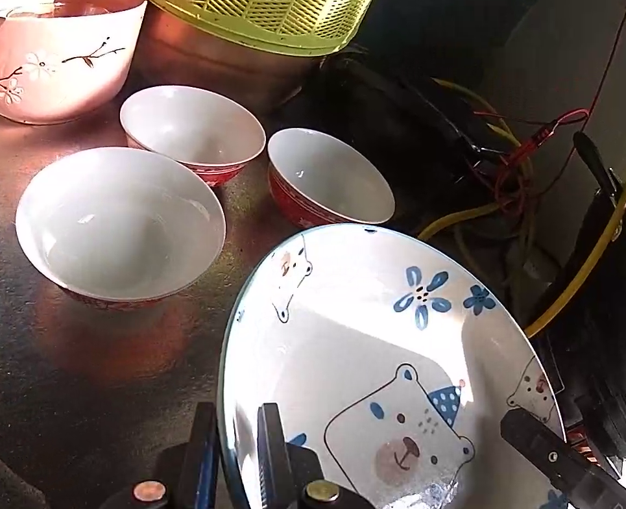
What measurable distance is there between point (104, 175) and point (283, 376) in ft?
0.52

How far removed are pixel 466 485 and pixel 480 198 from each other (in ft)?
0.90

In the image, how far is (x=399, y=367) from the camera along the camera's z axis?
182mm

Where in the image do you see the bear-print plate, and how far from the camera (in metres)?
(382,375), 0.174 metres

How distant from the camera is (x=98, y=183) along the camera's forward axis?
0.687 ft

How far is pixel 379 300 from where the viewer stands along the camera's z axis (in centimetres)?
19.2

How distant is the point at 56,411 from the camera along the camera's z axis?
6.07 inches

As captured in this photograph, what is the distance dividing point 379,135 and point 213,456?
36.0 cm

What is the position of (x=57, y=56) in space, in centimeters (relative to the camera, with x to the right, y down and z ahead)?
(-17.2, -15.2, 21.8)

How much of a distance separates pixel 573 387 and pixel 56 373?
38.7 cm

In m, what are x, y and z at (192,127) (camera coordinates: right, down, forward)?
(-0.094, -0.106, 0.305)

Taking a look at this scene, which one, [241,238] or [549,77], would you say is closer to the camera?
[241,238]

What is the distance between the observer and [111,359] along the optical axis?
0.19 meters

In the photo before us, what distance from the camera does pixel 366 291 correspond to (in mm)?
189

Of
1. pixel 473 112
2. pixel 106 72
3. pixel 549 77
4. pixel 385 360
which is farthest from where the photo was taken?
pixel 549 77

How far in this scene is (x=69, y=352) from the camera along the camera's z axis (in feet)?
0.58

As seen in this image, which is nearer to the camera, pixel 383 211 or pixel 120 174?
pixel 120 174

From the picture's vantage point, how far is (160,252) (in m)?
0.23
